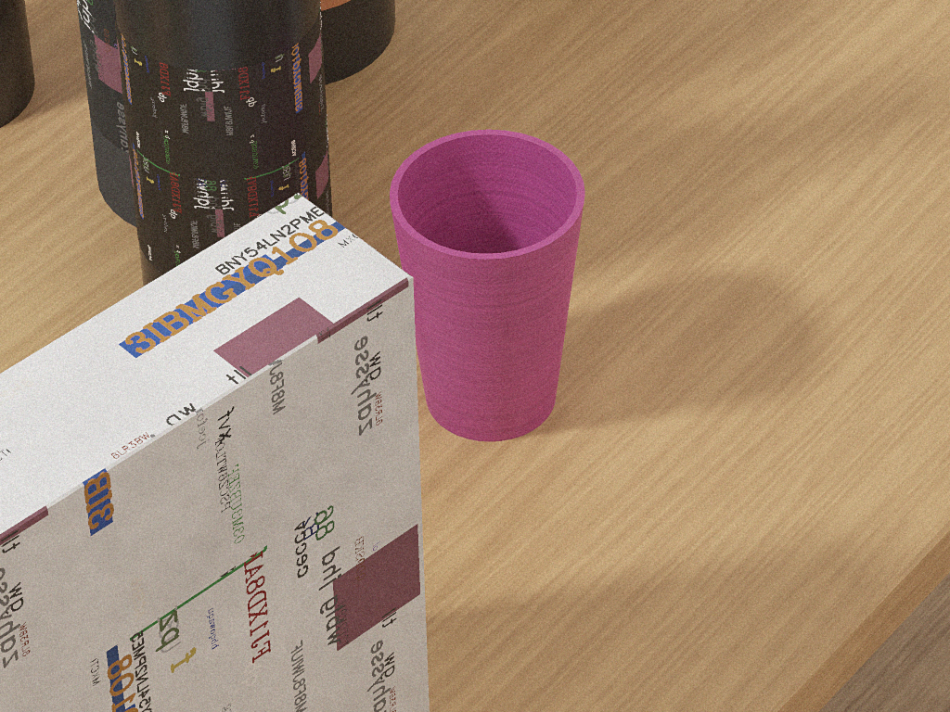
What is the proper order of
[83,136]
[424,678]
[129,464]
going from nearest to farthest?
[129,464], [424,678], [83,136]

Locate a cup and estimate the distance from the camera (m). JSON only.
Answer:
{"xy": [491, 298], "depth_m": 1.362}

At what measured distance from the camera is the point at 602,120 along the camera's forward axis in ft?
5.115

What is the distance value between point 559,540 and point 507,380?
6.3cm

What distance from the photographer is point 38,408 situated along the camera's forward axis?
3.728 feet

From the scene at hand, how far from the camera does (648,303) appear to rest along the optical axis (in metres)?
1.479

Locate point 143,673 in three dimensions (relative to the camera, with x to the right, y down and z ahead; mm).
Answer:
(-105, 101, 1186)

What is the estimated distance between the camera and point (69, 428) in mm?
1130

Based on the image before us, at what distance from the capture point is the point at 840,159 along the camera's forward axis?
5.050 ft

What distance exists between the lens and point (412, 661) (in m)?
1.297

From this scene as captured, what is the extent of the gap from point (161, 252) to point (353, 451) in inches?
9.76

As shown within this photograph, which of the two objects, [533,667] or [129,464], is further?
[533,667]

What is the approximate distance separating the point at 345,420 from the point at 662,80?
0.427 meters

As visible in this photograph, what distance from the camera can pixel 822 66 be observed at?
5.192 ft

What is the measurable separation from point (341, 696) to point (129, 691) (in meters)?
0.112

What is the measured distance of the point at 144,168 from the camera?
1.404 m

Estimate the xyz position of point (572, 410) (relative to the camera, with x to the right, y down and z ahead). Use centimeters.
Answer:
(3.8, 2.1, 143.7)

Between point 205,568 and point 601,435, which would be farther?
point 601,435
